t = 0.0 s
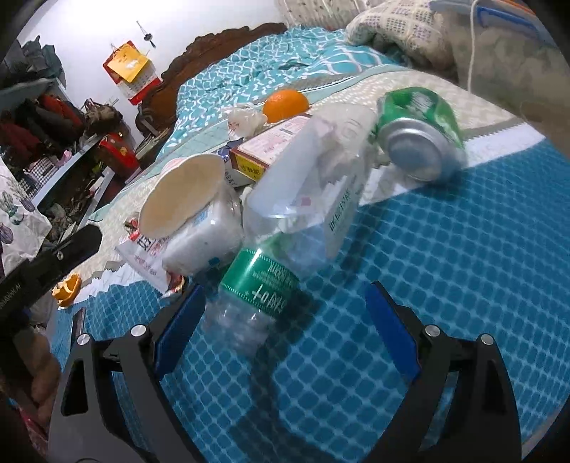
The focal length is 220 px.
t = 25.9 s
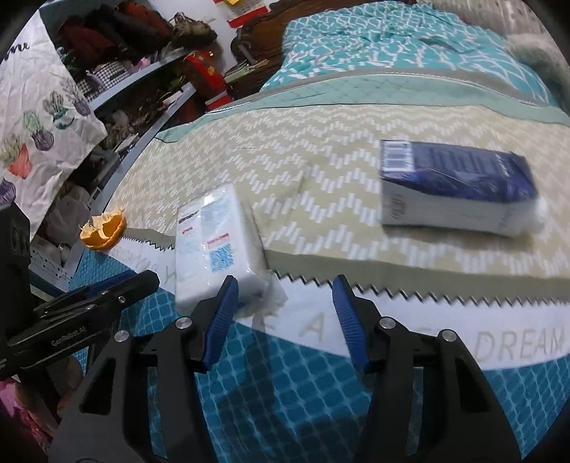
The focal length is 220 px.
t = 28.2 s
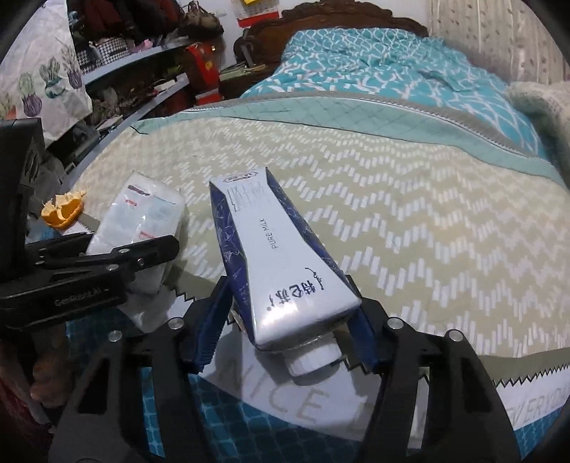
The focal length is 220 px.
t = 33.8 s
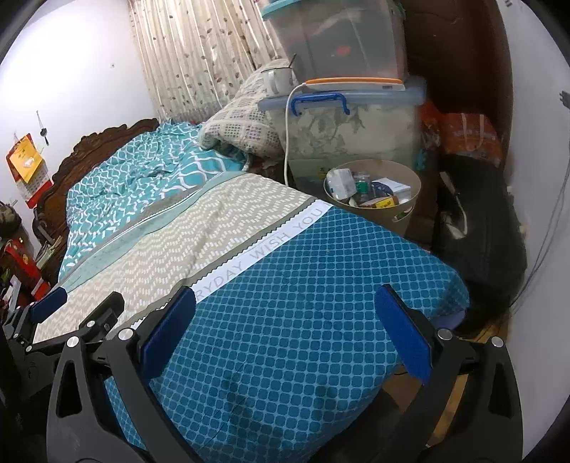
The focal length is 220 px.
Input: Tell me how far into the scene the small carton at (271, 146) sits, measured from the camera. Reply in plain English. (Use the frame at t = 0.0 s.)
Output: The image puts the small carton at (271, 146) at a depth of 7.7 in.
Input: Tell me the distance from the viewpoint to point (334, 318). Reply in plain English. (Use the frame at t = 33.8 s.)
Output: Measured from the camera, point (334, 318) is 8.8 in away.
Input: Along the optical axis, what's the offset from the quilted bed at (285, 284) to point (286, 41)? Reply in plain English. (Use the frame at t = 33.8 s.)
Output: The additional distance from the camera to point (286, 41), beyond the quilted bed at (285, 284), is 6.4 in.
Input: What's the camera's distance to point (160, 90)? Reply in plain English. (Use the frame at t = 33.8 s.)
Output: Measured from the camera, point (160, 90) is 67.1 in away.
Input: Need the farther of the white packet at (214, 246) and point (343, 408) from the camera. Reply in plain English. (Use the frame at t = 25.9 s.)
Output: Of the white packet at (214, 246) and point (343, 408), the camera is farther from the white packet at (214, 246).
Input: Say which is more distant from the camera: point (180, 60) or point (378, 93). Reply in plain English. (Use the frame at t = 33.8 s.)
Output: Comparing how far point (180, 60) and point (378, 93) are from the camera, the farther is point (180, 60).
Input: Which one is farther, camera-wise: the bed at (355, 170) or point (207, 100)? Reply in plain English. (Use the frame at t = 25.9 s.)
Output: Between the bed at (355, 170) and point (207, 100), the object deeper in the scene is point (207, 100).
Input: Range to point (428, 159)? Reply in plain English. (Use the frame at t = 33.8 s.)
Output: From where the picture was taken, point (428, 159) is about 31.8 in away.
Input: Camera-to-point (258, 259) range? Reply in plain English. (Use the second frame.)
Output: Point (258, 259) is at a depth of 5.7 in.
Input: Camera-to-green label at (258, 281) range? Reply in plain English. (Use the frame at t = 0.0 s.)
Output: From the lens, the green label at (258, 281) is about 4.4 in away.
